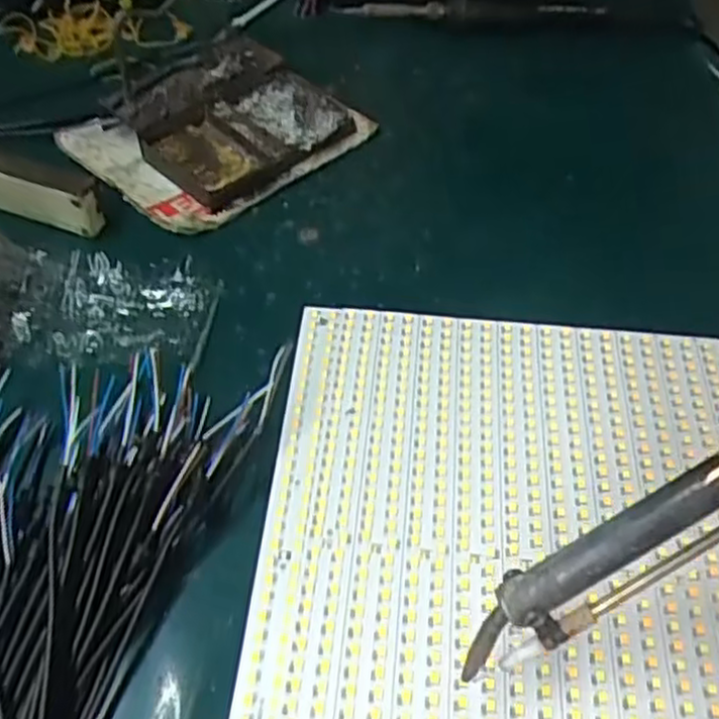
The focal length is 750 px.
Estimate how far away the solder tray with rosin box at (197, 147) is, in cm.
43.6
